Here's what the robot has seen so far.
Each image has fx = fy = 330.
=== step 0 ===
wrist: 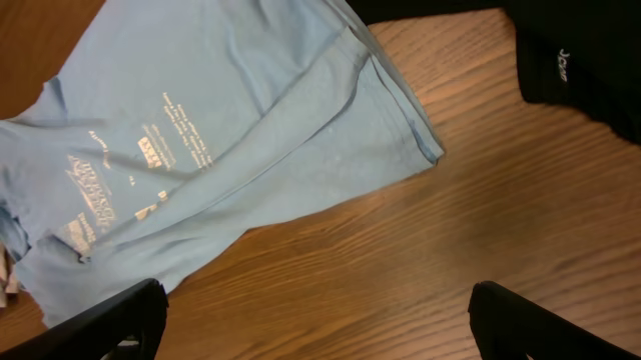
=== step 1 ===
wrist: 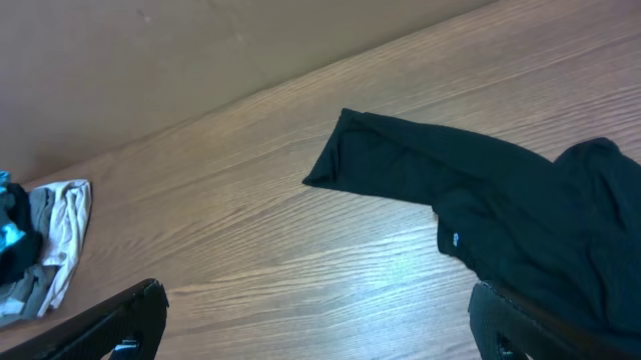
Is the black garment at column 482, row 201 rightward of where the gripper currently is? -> yes
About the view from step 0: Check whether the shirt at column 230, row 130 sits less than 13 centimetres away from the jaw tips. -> no
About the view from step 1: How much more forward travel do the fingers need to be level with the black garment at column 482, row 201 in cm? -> 32.6 centimetres
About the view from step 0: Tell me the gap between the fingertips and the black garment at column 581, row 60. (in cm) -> 23.1 centimetres
